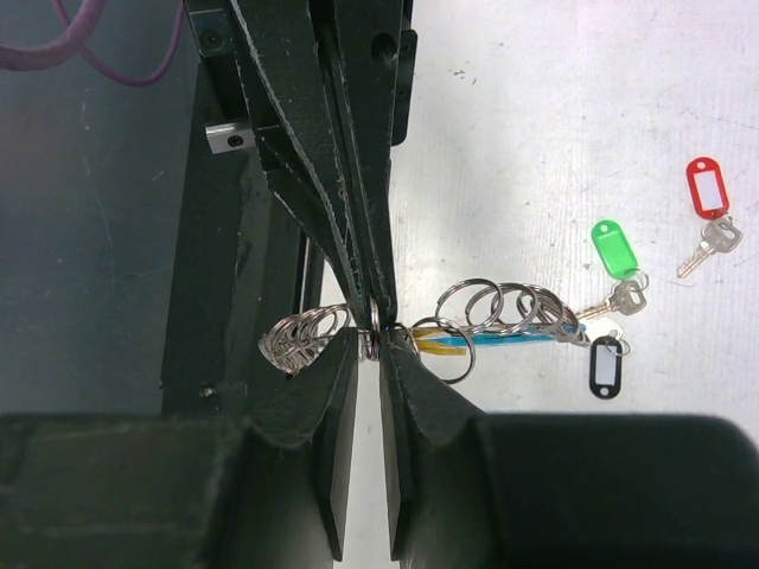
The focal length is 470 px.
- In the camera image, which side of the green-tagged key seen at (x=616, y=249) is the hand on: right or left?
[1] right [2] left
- 2
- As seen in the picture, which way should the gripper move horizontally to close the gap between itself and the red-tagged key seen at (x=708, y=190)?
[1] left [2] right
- 2
